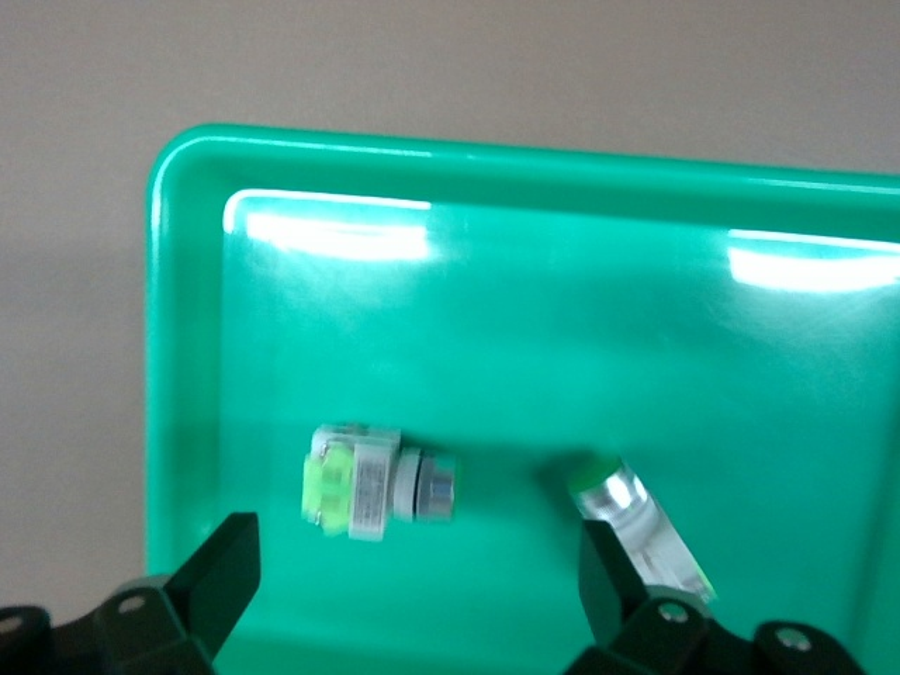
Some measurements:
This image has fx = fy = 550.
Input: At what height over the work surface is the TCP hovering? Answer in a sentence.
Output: To bring its tips level with the work surface, the hand must descend 83 millimeters.
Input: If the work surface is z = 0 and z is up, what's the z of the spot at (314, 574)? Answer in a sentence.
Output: Measured up from the work surface, the spot at (314, 574) is at 0 millimeters.
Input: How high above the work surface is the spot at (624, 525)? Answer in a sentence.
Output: Measured up from the work surface, the spot at (624, 525) is at 32 millimeters.
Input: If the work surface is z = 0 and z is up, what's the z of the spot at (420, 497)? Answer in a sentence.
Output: Relative to the work surface, the height of the spot at (420, 497) is 27 millimeters.
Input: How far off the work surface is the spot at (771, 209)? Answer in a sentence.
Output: Relative to the work surface, the height of the spot at (771, 209) is 15 millimeters.
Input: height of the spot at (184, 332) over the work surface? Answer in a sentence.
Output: Measured up from the work surface, the spot at (184, 332) is at 16 millimeters.
